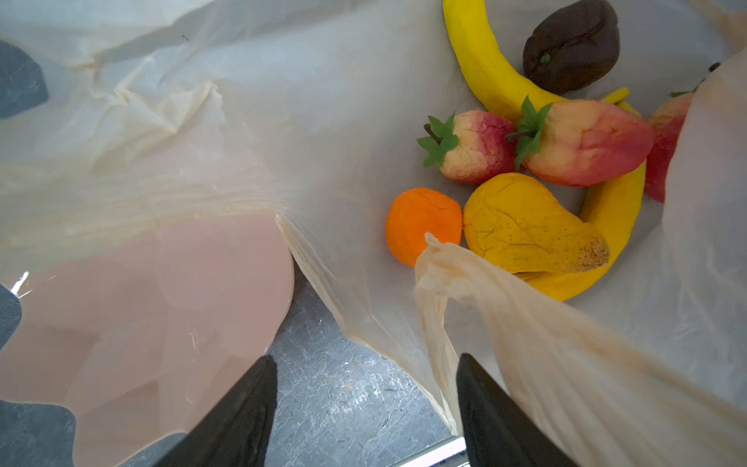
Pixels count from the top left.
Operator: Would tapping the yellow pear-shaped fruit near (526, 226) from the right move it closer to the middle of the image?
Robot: Yes
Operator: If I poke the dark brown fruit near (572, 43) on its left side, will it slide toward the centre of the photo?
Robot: No
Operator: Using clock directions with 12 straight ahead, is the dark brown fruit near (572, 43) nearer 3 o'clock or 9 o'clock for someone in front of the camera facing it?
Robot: 9 o'clock
